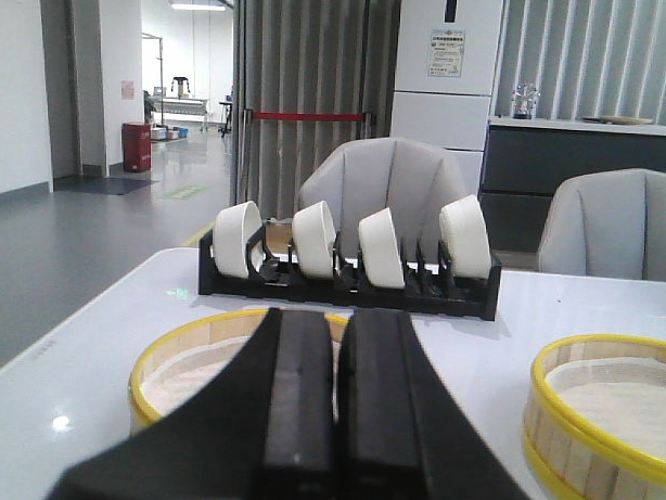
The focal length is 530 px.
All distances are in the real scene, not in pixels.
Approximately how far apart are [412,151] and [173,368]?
116.4cm

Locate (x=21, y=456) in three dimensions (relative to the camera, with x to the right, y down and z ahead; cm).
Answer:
(-22.9, 15.1, 40.2)

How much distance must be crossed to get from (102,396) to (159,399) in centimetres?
7.8

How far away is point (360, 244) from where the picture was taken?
0.708m

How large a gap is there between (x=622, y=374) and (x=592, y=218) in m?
0.606

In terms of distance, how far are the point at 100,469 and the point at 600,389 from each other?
0.514 meters

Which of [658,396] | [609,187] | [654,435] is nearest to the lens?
[654,435]

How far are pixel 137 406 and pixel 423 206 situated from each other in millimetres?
1193

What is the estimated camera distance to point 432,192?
1.462m

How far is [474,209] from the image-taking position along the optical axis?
2.313 ft

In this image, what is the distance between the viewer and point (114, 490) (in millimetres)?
60

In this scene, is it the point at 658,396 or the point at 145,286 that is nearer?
the point at 658,396

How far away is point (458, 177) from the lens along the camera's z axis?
1449mm

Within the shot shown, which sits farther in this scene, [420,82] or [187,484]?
[420,82]

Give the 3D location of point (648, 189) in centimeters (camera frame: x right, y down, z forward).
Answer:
(63.4, -12.3, 107.1)

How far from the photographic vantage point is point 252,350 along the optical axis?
0.096 metres

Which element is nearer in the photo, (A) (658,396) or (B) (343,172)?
(A) (658,396)

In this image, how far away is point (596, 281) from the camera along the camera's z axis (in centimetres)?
88.4

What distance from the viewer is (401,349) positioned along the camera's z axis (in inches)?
3.93

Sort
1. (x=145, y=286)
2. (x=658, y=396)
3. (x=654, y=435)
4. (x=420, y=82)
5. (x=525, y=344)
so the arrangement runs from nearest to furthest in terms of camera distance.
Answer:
(x=654, y=435)
(x=658, y=396)
(x=525, y=344)
(x=145, y=286)
(x=420, y=82)

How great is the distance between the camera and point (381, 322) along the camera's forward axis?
10.9 cm

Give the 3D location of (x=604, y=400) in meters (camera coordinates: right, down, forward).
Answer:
(0.237, 0.131, 0.473)
